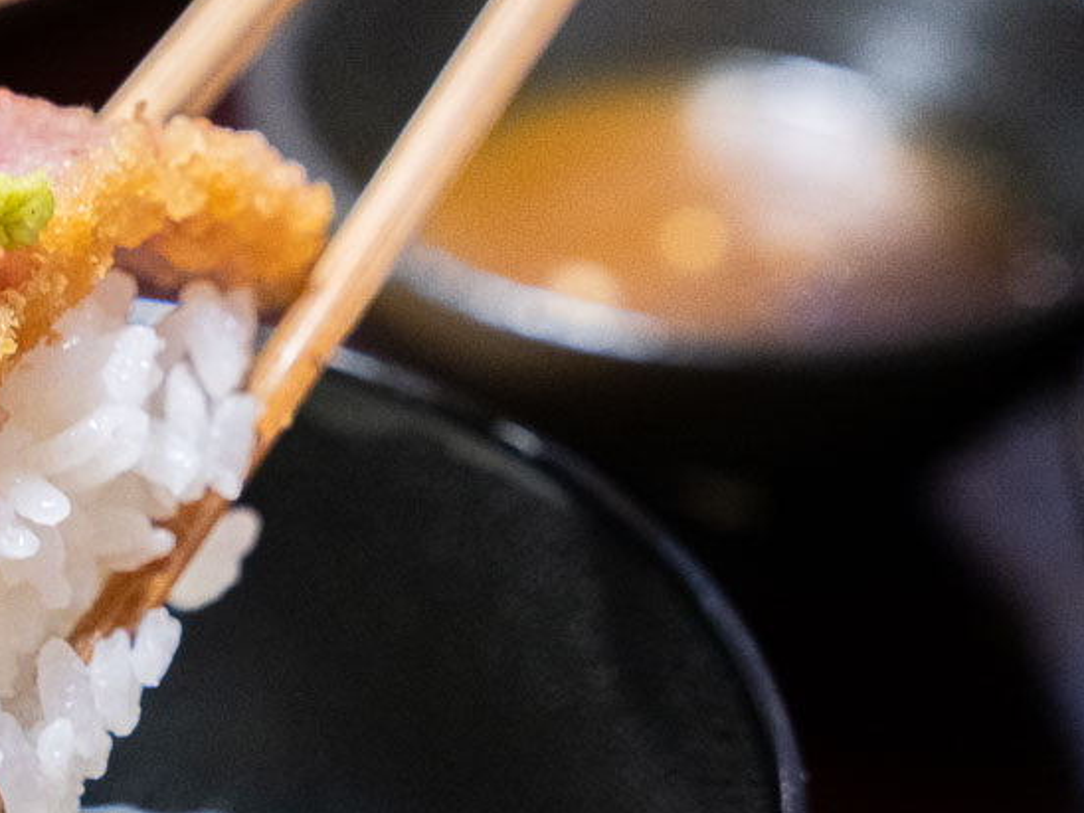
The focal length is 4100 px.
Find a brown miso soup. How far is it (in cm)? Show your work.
Location: (744, 204)
Edge pixels: (459, 180), (1053, 246)
Span in pixels = sqrt((1053 - 459)^2 + (246 - 180)^2) = 598 px
Real span ≈ 7.0 cm
Depth = focal length * real span / span in pixels = 4100 * 7.0 / 598 = 48.0 cm
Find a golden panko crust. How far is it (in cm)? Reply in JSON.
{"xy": [14, 301], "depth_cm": 29.3}
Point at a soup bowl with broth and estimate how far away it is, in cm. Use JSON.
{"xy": [750, 165], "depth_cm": 48.8}
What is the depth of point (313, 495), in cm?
34.4
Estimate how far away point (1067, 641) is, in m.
0.43
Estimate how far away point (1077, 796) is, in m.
0.41
